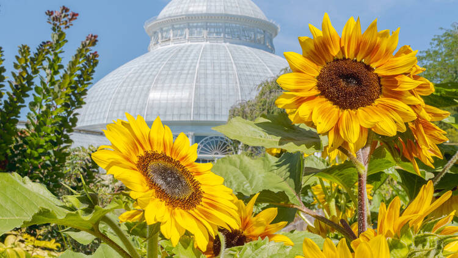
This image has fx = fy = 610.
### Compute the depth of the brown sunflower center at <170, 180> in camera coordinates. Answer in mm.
654 mm.

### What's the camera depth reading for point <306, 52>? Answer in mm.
746 mm.

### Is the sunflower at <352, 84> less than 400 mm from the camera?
No.

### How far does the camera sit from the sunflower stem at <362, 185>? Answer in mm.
753 mm.

